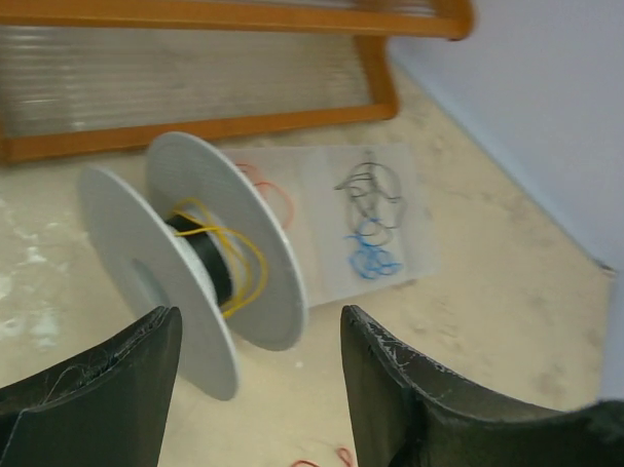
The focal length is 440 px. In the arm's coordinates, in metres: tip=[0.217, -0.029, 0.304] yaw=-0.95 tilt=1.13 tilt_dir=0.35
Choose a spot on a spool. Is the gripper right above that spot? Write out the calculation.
Spool: at (153, 264)
Spot straight below the gripper: (111, 332)
Gap right in the image ≈ -0.001 m
Gap up in the image ≈ 0.041 m
Image right, in the arm's axes = (cos(yaw), sin(yaw)) = (cos(-0.95), sin(-0.95)) = (0.582, -0.813)
Image up, in the arm's axes = (-sin(yaw), cos(yaw)) = (0.813, 0.582)
Move = gap right · image right + gap up · image up = -0.001 · (0.582, -0.813) + 0.041 · (0.813, 0.582) = (0.033, 0.025) m
New position = tip + move = (0.217, -0.029) + (0.033, 0.025) = (0.250, -0.004) m
Length of the move = √(0.033² + 0.025²) = 0.041 m
Lined up (within 0.02 m)? 0.041 ≥ 0.02, so no
